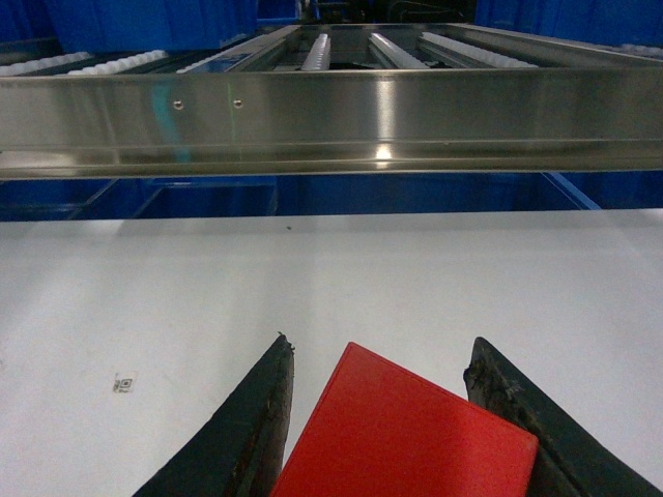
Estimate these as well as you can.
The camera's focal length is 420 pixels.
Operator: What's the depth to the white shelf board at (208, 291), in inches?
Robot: 16.4 inches.
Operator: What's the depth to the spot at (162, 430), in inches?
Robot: 12.1 inches.
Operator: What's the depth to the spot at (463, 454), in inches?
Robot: 2.6 inches.
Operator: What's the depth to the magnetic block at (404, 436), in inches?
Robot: 2.6 inches.
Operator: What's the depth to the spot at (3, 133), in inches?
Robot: 16.0 inches.
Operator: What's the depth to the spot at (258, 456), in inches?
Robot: 2.7 inches.
